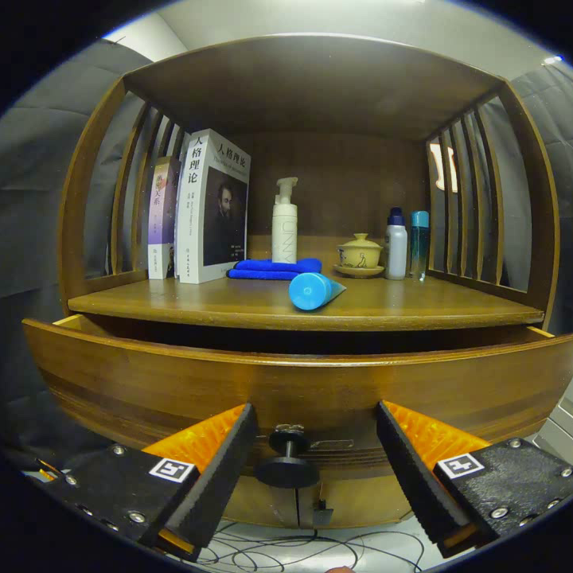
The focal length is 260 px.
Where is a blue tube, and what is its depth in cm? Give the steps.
Position in the image: (316, 289)
Opposite edges: (293, 302), (328, 278)
Size in pixels = √((328 − 293)² + (302 − 278)²) = 42 px
Actual size ≈ 3.5 cm
Distance from the camera = focal length × actual size ÷ size in pixels = 260 × 3.5 ÷ 42 = 21.7 cm
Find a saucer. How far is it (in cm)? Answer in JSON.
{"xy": [362, 273], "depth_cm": 41.6}
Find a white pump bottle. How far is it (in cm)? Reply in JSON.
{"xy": [284, 209], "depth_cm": 42.0}
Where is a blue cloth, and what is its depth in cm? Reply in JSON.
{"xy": [263, 269], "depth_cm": 39.2}
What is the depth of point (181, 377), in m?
0.134
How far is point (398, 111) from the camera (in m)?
0.344
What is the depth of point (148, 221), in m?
0.351
